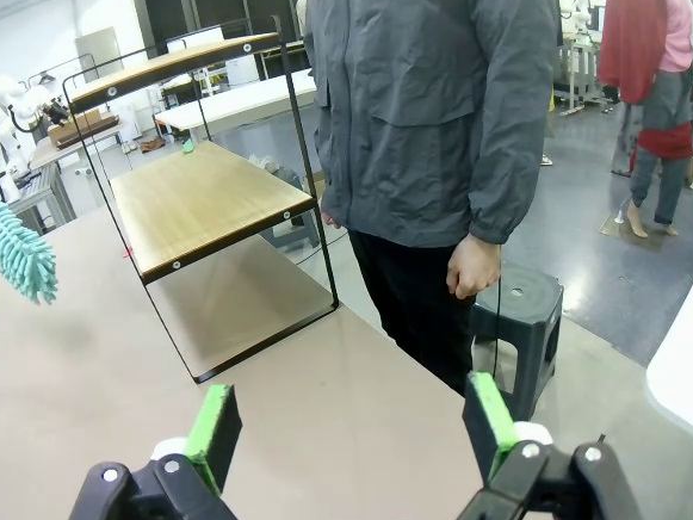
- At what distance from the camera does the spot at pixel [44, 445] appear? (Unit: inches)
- 16.0 inches
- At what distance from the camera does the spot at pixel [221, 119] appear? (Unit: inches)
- 68.9 inches
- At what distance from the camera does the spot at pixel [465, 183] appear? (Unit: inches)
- 24.8 inches
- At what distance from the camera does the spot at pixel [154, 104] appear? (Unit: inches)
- 197.2 inches
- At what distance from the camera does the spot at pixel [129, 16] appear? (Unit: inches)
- 190.6 inches
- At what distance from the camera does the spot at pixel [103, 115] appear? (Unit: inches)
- 85.9 inches
